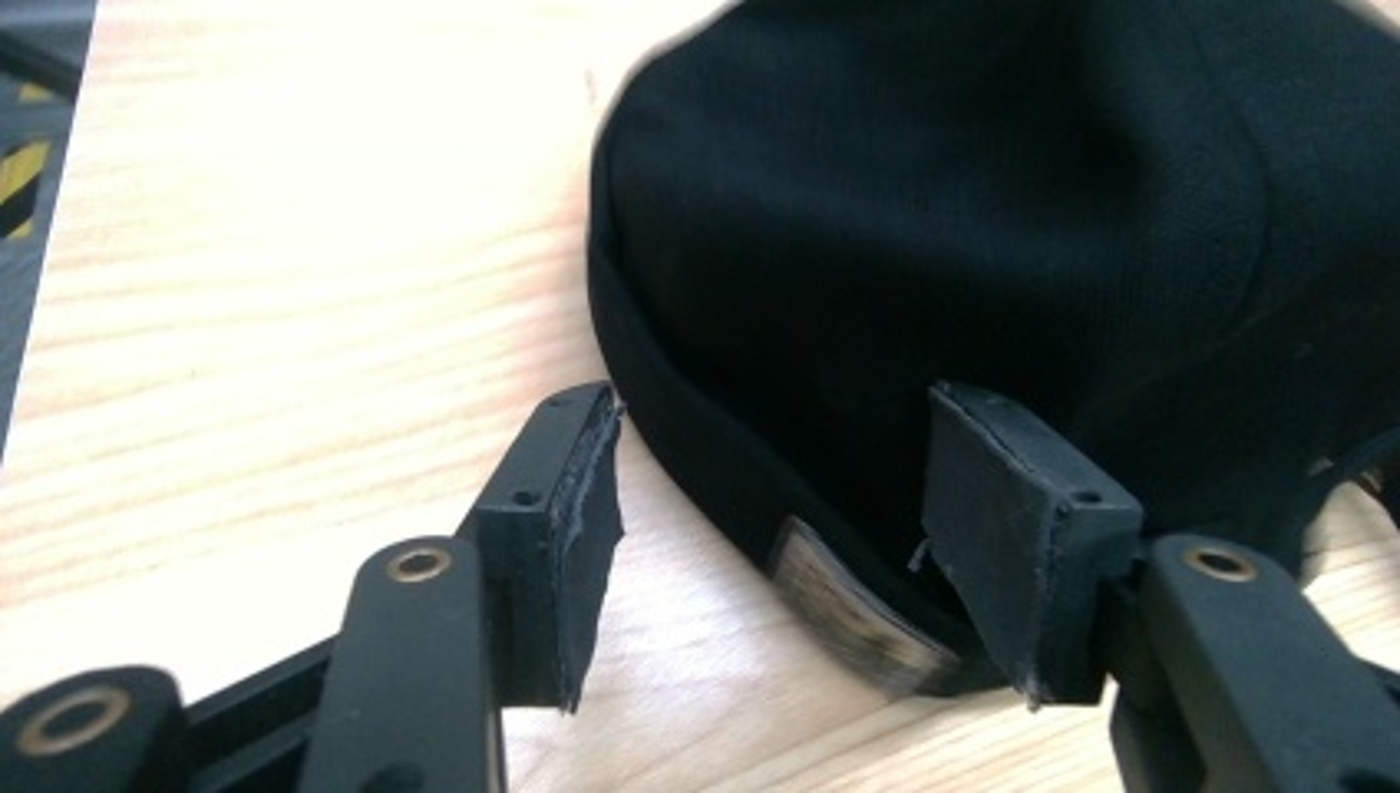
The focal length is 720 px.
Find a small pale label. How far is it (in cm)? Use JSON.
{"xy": [843, 603], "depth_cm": 11.8}
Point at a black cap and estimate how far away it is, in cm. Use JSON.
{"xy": [1028, 249], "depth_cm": 9.0}
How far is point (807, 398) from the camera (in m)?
0.120
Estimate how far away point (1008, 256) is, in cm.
9.0
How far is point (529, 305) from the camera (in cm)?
18.0
